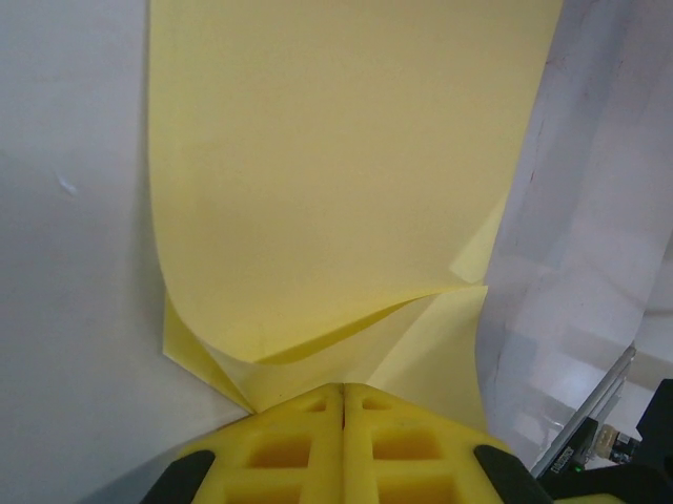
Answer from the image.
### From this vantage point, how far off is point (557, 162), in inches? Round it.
About 6 in from the camera.

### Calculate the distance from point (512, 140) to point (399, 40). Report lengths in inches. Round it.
Roughly 2 in in a straight line.

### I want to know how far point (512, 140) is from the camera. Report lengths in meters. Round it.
Its depth is about 0.12 m.

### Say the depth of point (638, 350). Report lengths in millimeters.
It's roughly 562 mm from the lens.

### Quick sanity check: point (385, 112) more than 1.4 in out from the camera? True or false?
true

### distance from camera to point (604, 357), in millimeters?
The camera is 379 mm from point (604, 357).

